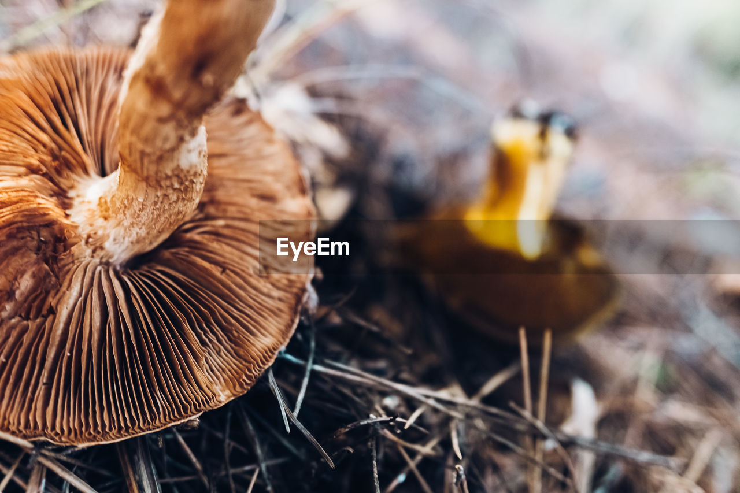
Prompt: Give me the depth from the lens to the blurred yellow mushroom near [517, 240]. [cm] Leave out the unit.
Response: 14.7

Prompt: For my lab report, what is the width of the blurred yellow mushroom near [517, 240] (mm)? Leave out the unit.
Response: 61

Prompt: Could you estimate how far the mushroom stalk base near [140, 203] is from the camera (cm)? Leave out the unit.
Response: 9.2

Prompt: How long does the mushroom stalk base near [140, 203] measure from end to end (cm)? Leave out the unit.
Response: 2.6

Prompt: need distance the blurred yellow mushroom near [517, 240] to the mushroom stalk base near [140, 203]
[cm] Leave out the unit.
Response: 9.6

